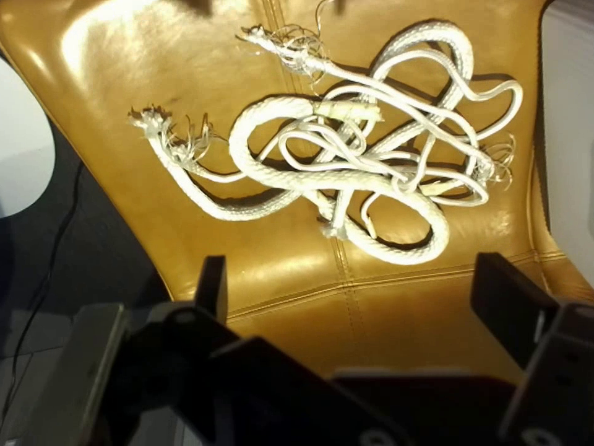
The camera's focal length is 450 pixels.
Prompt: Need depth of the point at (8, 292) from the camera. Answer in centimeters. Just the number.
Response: 154.9

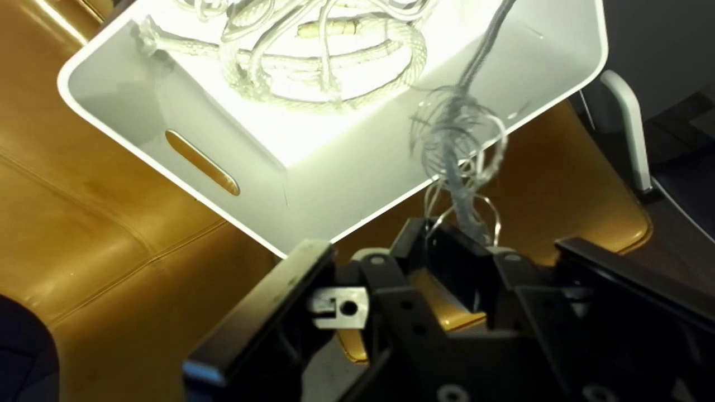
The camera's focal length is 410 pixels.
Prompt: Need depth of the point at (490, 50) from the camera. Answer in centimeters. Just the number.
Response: 47.5

